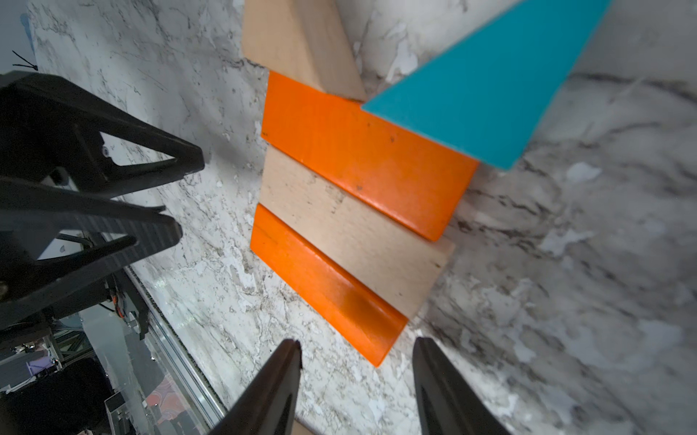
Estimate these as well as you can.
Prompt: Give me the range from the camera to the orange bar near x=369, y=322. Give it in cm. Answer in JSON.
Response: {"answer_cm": 9.8}

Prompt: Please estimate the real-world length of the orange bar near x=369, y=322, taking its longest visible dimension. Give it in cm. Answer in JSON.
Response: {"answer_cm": 8.3}

